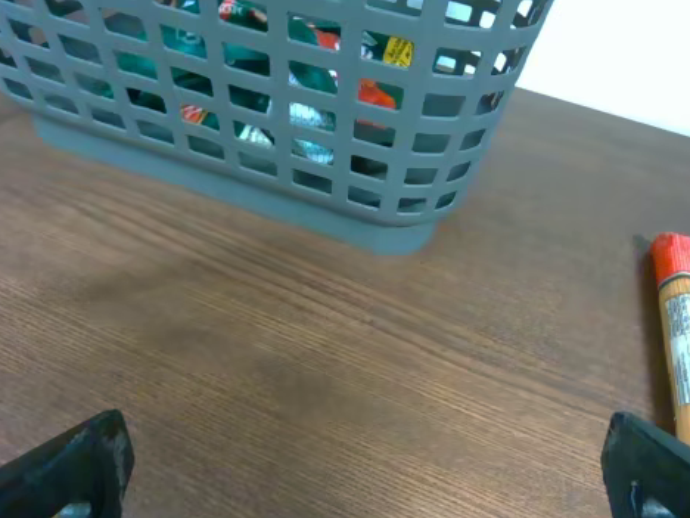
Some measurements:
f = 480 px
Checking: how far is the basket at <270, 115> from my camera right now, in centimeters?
27.3 cm
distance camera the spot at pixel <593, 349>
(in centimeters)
29.4 cm
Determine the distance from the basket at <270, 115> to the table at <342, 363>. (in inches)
5.7 in
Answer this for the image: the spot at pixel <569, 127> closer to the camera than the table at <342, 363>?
nope
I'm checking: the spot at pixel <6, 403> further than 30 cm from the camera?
nope
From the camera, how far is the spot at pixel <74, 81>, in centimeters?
31.3 cm
